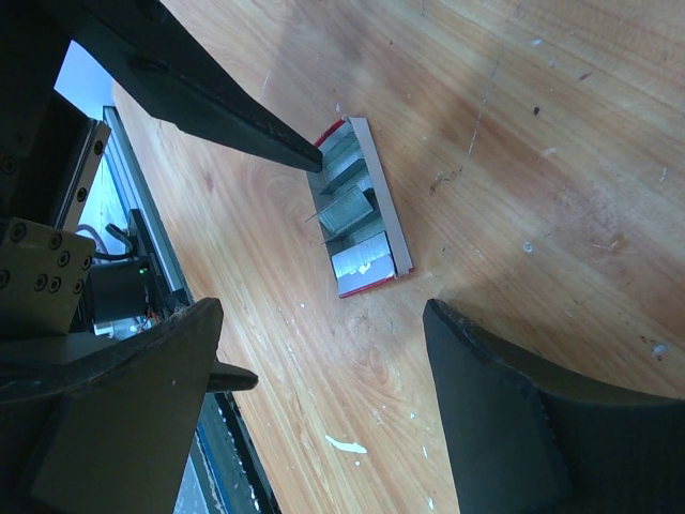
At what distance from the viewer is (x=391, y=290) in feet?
0.56

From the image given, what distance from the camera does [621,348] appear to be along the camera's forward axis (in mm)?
105

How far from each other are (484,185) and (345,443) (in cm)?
14.6

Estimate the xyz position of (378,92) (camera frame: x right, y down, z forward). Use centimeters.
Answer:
(1.5, -6.3, 16.3)

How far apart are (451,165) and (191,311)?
0.318 ft

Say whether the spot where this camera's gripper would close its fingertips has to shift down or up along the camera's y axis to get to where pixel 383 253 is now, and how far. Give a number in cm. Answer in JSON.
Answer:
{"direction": "up", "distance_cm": 2.0}

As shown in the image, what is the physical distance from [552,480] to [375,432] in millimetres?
132

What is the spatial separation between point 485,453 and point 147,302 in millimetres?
424

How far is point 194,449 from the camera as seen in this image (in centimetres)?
40.3

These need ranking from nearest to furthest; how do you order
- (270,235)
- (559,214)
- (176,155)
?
(559,214)
(270,235)
(176,155)

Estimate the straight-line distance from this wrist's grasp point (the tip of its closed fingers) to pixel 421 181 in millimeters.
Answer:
58

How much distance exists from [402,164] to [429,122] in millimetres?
19

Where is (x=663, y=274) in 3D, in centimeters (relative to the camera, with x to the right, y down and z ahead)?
(7.5, 0.5, 9.6)

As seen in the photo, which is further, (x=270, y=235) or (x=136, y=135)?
(x=136, y=135)

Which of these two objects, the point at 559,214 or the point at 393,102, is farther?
the point at 393,102

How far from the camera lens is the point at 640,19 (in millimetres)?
94

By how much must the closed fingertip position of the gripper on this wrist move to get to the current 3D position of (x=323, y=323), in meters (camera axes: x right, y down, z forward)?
(-0.002, 0.016, 0.062)

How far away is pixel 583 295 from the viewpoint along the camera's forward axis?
0.11 metres

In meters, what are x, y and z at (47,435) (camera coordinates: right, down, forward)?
(-0.044, 0.027, 0.062)

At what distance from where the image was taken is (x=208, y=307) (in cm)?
13.7

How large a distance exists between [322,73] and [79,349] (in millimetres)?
148

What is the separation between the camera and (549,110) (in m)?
0.11

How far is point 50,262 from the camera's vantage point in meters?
0.15

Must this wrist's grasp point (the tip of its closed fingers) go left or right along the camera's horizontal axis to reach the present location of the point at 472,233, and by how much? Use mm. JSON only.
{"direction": "right", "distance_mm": 50}

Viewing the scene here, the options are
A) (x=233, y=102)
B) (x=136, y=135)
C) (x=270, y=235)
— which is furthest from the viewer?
(x=136, y=135)

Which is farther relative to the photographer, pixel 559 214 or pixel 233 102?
pixel 233 102

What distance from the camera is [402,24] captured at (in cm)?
14.9
